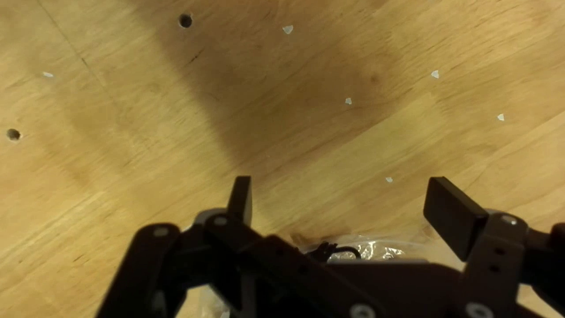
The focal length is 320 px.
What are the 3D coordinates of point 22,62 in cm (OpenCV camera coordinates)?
(-18.8, -7.1, 23.3)

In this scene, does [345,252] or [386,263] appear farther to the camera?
[345,252]

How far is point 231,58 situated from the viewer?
0.240 metres

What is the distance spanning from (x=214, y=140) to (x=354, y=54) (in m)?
0.126

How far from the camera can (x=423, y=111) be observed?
0.257m

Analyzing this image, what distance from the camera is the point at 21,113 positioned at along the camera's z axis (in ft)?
0.791

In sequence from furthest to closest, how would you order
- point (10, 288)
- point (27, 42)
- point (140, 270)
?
point (10, 288) → point (27, 42) → point (140, 270)

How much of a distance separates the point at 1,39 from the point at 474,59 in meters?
0.347

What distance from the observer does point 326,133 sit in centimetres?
25.7

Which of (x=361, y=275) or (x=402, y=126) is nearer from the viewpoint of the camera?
(x=361, y=275)

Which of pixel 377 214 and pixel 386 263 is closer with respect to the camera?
pixel 386 263

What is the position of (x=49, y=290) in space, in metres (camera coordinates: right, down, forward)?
(-0.198, 0.110, 0.274)

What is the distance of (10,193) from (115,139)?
0.095m

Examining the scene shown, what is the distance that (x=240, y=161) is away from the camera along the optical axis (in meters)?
0.259

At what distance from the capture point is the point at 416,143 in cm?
26.3

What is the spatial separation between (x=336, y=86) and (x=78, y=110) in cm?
19.5

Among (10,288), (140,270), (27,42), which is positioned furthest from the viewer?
(10,288)

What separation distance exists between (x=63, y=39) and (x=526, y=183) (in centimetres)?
38.0

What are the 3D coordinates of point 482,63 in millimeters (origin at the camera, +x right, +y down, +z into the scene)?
(153, -75, 251)

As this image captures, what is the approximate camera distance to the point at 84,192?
25.7 centimetres

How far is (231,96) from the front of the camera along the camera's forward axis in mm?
247

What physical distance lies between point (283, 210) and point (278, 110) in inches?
3.26

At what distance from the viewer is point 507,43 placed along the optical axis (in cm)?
24.8
